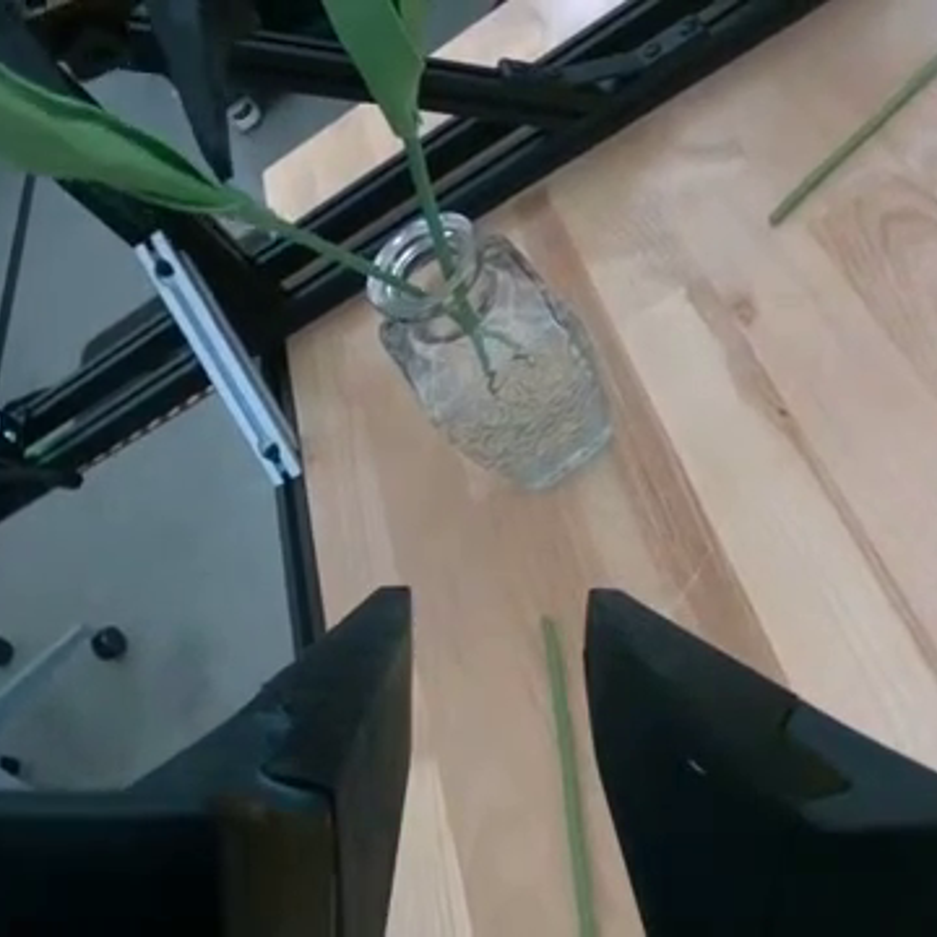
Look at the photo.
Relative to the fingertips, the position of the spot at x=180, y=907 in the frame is lower.
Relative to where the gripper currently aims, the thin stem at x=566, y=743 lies 4 cm to the right and 16 cm down.
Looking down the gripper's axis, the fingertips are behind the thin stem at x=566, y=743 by 17 cm.
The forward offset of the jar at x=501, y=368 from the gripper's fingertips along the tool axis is 21 cm.
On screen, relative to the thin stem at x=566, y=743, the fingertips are higher.
